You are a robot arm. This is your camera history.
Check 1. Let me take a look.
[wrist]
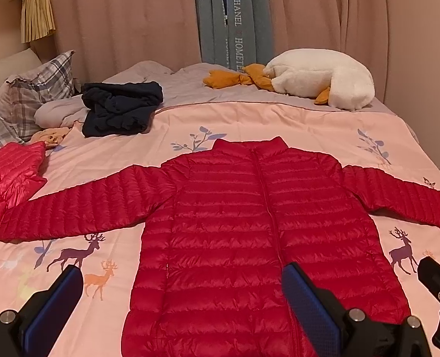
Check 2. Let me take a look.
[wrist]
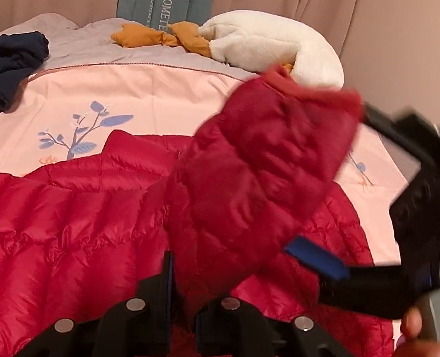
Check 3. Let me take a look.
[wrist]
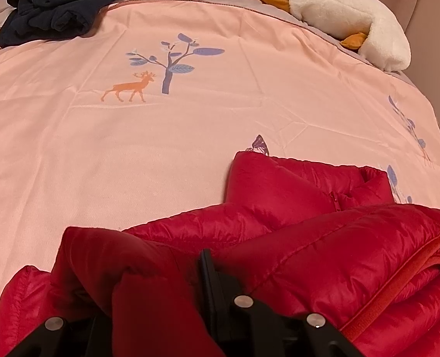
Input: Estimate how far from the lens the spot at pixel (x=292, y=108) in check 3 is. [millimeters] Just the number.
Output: 325
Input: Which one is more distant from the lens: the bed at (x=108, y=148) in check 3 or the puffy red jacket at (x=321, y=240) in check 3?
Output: bed
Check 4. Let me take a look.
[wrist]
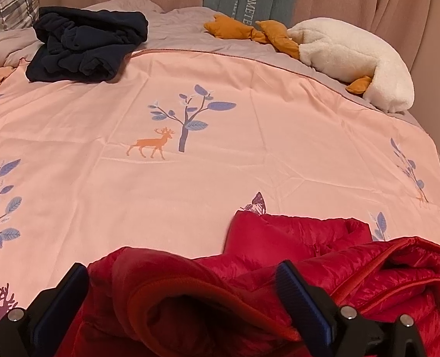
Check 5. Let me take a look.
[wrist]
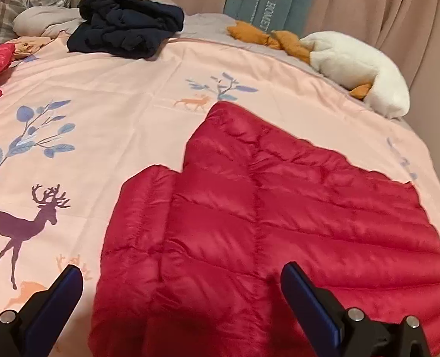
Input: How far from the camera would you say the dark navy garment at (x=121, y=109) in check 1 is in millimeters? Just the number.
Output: 739
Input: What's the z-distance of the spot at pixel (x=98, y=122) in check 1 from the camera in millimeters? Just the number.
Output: 750
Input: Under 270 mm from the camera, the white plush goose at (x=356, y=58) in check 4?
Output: No.
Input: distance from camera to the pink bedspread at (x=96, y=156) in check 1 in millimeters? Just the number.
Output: 657
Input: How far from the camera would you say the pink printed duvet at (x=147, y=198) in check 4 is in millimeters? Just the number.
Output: 270
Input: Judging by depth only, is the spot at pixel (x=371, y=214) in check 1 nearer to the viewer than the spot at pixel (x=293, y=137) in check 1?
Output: Yes.
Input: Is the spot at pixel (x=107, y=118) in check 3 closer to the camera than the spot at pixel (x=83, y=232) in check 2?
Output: No.
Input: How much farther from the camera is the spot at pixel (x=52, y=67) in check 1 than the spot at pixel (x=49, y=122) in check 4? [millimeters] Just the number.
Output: 631
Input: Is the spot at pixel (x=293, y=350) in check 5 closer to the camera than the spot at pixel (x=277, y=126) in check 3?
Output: Yes.
